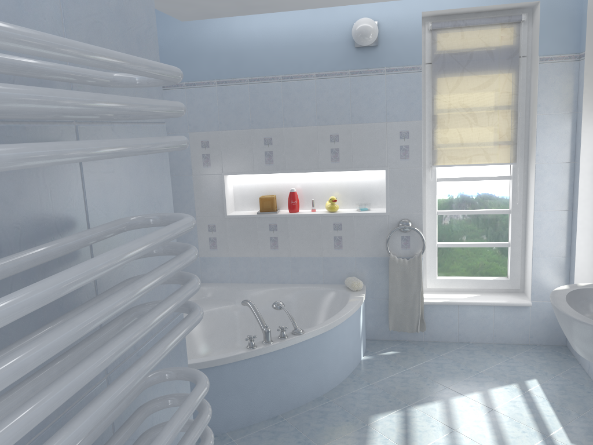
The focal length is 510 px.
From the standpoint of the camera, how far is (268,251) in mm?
4058

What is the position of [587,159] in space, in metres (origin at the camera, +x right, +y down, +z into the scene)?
(1.93, -0.42, 3.40)

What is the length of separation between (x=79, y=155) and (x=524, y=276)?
4021 mm

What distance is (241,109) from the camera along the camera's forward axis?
3893mm

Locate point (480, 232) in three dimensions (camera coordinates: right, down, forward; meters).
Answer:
(1.41, 0.07, 3.91)

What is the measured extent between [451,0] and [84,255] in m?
3.48

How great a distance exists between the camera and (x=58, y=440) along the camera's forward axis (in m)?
0.39

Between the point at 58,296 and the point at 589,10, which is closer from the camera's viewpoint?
the point at 58,296

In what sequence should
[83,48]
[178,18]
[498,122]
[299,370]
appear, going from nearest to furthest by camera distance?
[83,48]
[299,370]
[178,18]
[498,122]

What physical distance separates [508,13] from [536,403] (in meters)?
2.60

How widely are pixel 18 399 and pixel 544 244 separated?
12.3ft

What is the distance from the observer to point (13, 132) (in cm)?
53

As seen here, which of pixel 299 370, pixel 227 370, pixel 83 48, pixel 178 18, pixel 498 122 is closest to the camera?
pixel 83 48

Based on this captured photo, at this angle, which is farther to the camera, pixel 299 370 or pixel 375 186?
pixel 375 186

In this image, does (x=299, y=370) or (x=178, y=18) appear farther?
(x=178, y=18)

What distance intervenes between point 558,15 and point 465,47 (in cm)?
60

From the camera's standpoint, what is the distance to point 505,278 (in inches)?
155

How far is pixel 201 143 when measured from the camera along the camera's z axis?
13.1ft

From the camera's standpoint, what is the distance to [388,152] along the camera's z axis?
374 cm

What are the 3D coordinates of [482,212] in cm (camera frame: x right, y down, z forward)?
(141, -7, 388)

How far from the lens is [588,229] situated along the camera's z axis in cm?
348

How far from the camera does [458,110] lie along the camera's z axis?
148 inches

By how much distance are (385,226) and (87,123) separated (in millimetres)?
3323
